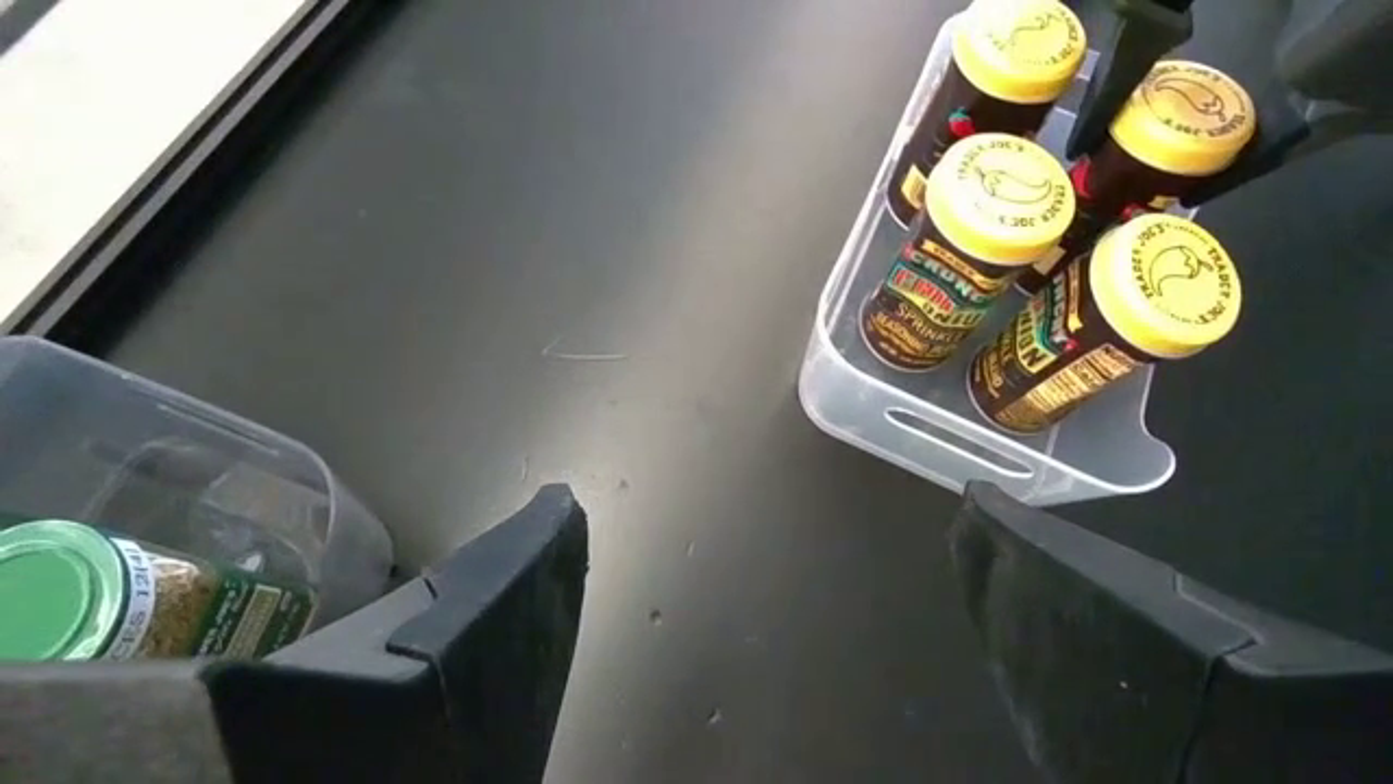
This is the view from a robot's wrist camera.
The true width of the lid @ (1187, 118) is 43 mm.
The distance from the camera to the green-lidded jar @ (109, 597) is 175 mm.
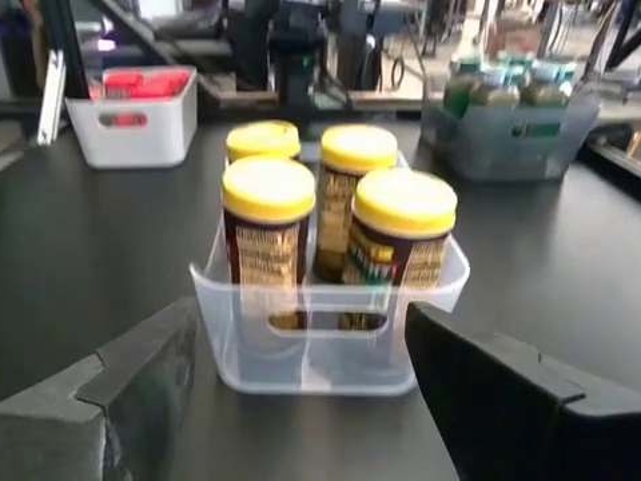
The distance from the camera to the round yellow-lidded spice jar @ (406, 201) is 219 mm.
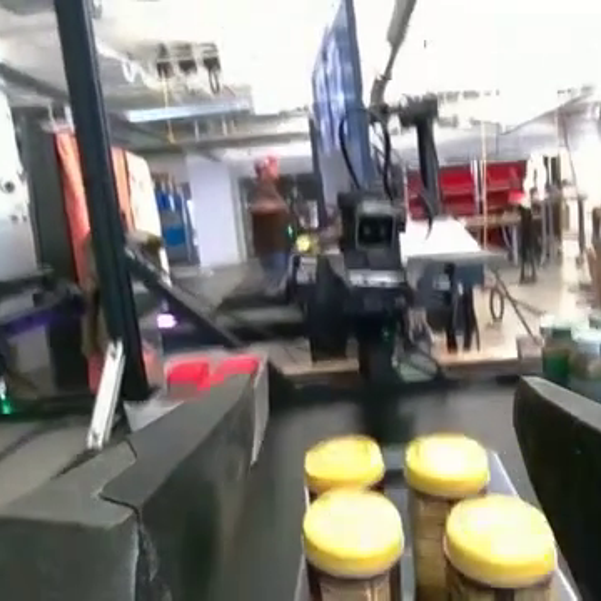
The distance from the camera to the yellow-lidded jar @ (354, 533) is 264 mm.
